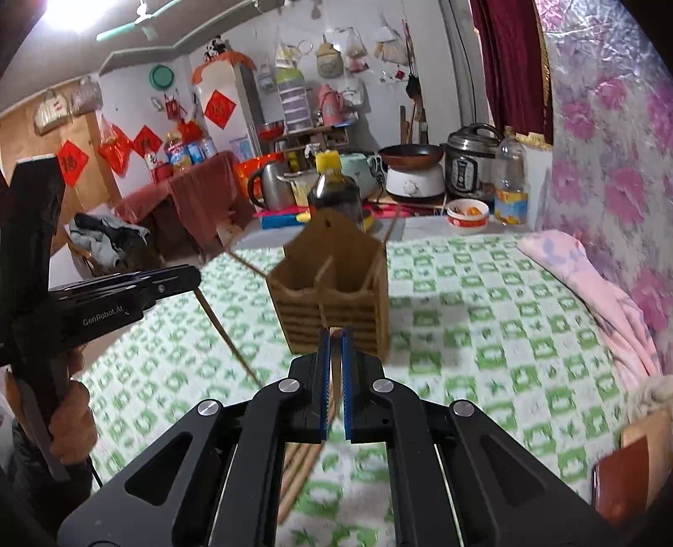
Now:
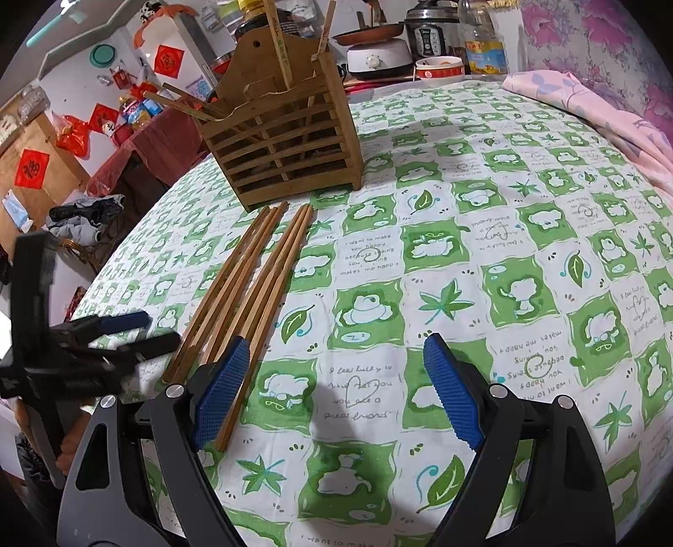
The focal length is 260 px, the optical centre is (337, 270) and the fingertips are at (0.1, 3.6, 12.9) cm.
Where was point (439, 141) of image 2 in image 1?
[449, 326]
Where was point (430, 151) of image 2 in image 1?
[439, 340]
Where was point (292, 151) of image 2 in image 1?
[338, 324]
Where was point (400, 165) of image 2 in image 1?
[414, 350]
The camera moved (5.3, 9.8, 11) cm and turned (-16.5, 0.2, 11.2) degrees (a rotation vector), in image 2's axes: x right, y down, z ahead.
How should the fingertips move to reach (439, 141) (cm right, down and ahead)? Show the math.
Match in image 1: (449, 326)
Lens distortion: too large to triangulate
Estimated depth ≈ 26.3 cm
Right of the camera ≈ 12.2 cm
Down from the camera ≈ -15.3 cm
Offset = (right, down, depth) - fingertips = (12.2, -15.3, 26.3) - (0.1, 3.6, 12.9) = (12.1, -18.9, 13.4) cm
Between the fingers? no
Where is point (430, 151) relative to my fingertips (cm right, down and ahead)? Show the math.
Match in image 1: (439, 340)
Lens distortion: too large to triangulate
Estimated depth ≈ 25.0 cm
Right of the camera ≈ 10.2 cm
Down from the camera ≈ -13.0 cm
Offset = (right, down, depth) - fingertips = (10.2, -13.0, 25.0) - (0.1, 3.6, 12.9) = (10.1, -16.6, 12.1) cm
Between the fingers? no
